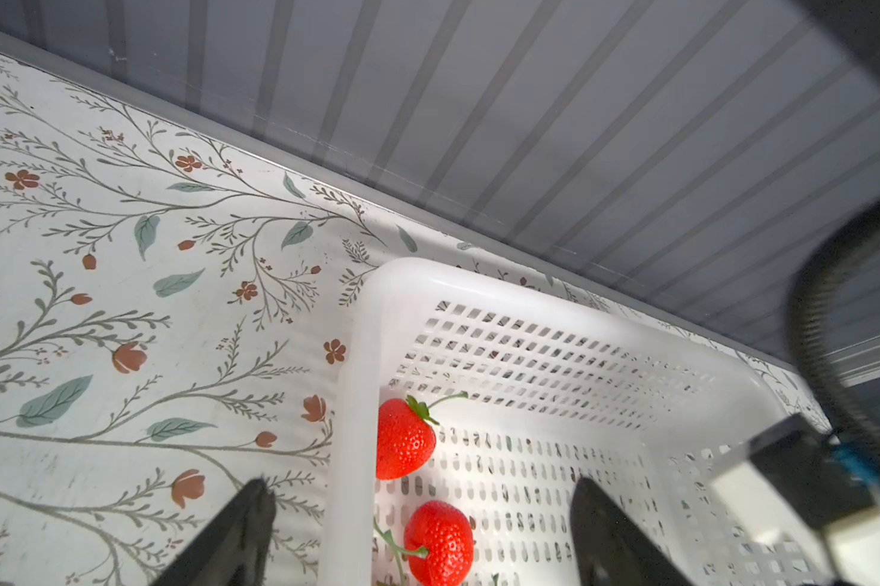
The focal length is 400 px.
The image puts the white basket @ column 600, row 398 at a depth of 311mm.
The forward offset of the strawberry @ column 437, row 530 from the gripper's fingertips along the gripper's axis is 69mm.
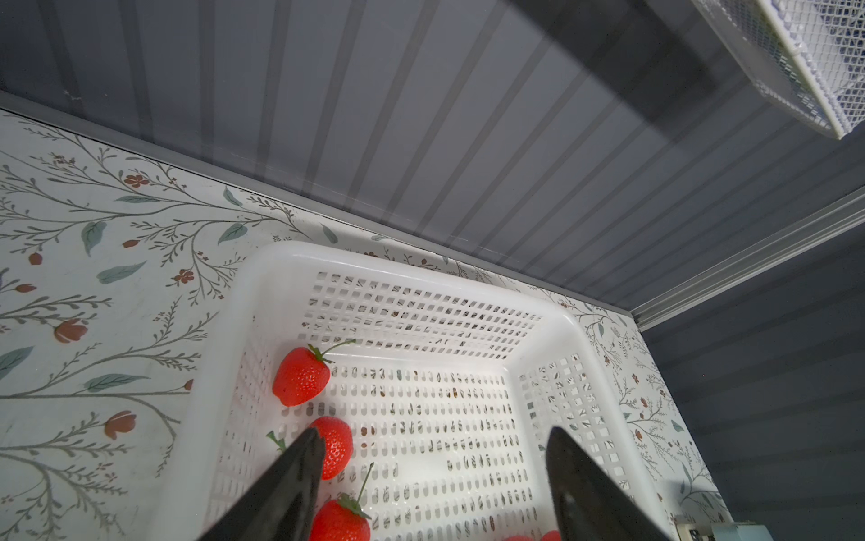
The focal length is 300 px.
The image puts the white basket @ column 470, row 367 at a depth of 369mm.
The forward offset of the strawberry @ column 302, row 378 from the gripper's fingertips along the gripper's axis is 118mm.
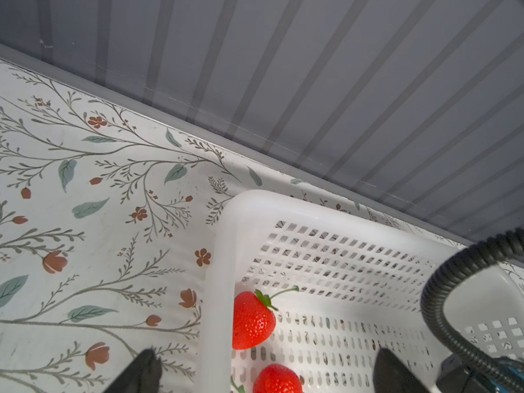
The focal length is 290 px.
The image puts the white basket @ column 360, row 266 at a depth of 276mm.
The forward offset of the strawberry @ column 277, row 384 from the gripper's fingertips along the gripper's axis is 70mm.
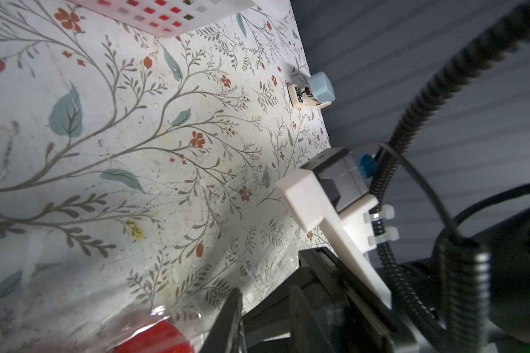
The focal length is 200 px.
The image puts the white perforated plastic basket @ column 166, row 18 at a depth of 147mm.
